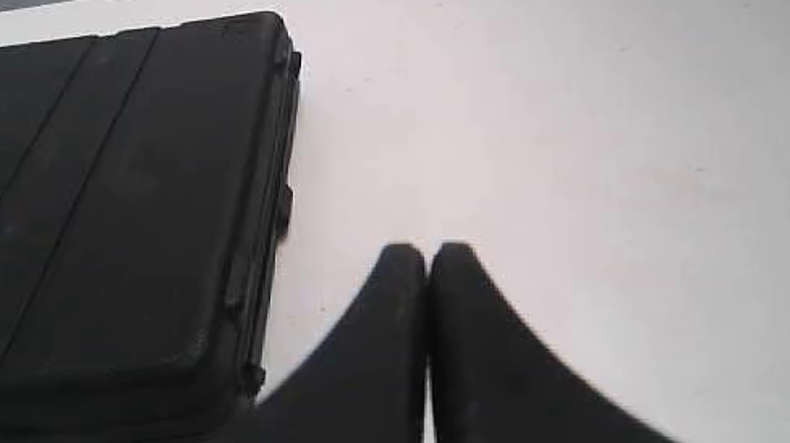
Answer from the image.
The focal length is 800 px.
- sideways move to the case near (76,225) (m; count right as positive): -0.138
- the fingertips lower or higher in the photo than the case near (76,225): lower
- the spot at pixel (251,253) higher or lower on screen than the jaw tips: higher
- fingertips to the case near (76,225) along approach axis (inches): 7.7
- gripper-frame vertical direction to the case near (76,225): down
